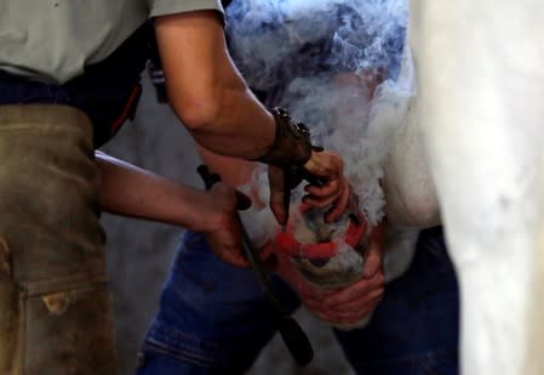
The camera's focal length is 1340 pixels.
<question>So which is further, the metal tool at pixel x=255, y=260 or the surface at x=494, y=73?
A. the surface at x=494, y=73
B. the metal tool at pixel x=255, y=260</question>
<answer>B.</answer>
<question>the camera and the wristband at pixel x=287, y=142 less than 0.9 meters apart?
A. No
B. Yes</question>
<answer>A.</answer>
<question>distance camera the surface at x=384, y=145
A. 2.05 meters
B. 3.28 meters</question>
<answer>A.</answer>
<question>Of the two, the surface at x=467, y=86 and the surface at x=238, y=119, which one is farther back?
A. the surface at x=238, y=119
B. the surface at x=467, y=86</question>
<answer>A.</answer>
